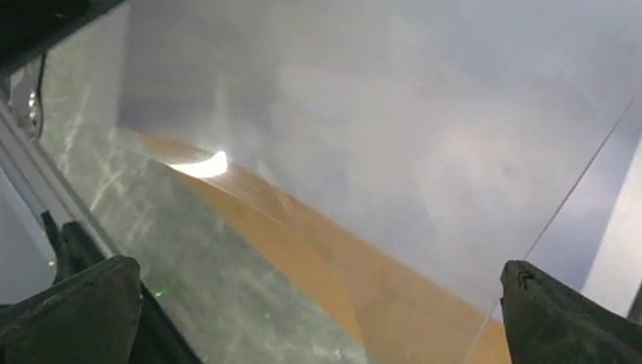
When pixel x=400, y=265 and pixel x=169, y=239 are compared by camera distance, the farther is pixel x=169, y=239.
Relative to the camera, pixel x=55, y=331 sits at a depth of 10.6 centimetres.
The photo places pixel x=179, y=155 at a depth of 39.0 centimetres.
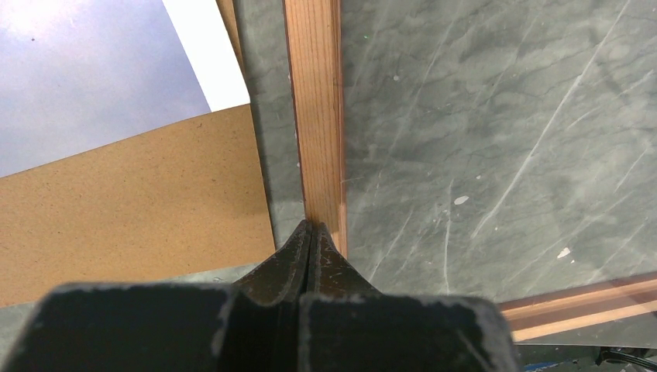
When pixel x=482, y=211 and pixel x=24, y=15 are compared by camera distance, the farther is pixel x=482, y=211.
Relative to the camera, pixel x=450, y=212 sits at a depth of 18.8 centimetres.
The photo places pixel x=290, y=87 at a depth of 13.5 centimetres.
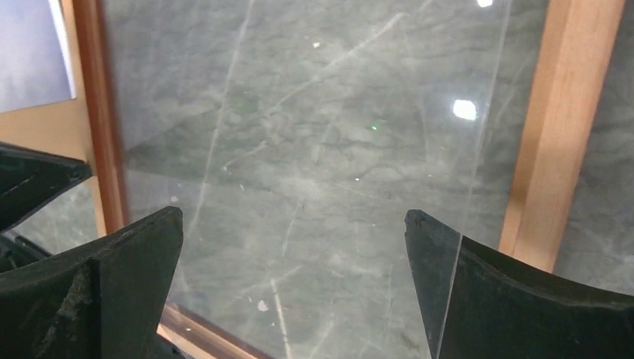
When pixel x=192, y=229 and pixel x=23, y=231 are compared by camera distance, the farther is pixel x=23, y=231.
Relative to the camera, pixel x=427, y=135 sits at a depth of 17.9 centimetres.
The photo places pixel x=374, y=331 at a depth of 22.6 centimetres.
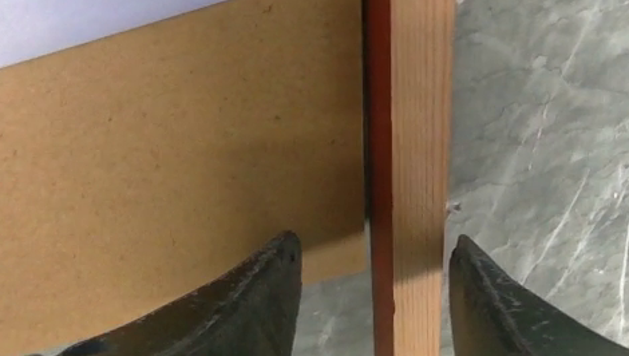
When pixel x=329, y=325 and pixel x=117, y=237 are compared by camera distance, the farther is pixel x=329, y=325.
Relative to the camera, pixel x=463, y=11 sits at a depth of 13.8 centimetres.
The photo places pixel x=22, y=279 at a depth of 14.1 centimetres.
